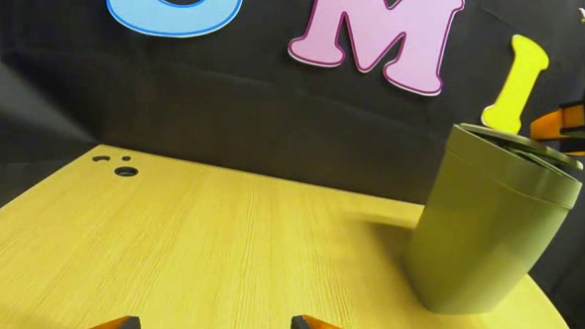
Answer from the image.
* **the spot at x=399, y=191 z distance from camera (cm):** 79.1
* **Euclidean distance the spot at x=115, y=10 to the spot at x=399, y=191 (cm):** 81.3
* **the spot at x=31, y=224 distance from lens (cm):** 36.8
* **estimated depth of the spot at x=96, y=74 (cm):** 58.3
* **the spot at x=463, y=233 depth estimate (cm):** 40.4
